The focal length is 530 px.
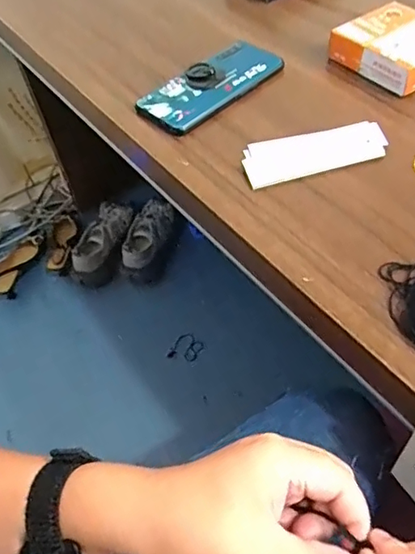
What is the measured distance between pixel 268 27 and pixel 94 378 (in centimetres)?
91.3

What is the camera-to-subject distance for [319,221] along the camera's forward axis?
431 mm

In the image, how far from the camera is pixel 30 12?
48.12 inches

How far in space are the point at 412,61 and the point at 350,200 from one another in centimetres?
17.7

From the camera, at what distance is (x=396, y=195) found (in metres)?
0.440

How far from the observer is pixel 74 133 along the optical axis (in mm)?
1354

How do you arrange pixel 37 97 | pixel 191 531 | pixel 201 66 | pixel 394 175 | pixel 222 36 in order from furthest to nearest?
pixel 37 97 → pixel 222 36 → pixel 201 66 → pixel 394 175 → pixel 191 531

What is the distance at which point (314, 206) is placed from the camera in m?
0.442

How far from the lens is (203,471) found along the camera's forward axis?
0.276 meters

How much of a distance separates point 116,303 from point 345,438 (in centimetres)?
92.9

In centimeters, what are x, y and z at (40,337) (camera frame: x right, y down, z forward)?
(-40.8, 14.7, 132.1)

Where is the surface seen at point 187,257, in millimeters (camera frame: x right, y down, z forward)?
(-49, -48, 1282)

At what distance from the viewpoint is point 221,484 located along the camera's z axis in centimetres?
26.9

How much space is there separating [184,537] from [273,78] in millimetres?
455

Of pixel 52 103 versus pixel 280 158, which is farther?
pixel 52 103

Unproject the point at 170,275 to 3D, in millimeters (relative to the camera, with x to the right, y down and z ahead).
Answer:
(-90, -5, 1291)

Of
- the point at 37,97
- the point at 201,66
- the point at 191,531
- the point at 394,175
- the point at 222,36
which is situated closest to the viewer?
the point at 191,531

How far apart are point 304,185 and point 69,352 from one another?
0.990 metres

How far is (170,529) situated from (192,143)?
355mm

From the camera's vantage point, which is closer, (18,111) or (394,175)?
(394,175)

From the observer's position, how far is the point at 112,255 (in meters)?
1.316

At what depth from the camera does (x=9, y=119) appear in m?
1.328

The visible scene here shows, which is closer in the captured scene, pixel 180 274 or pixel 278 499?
pixel 278 499
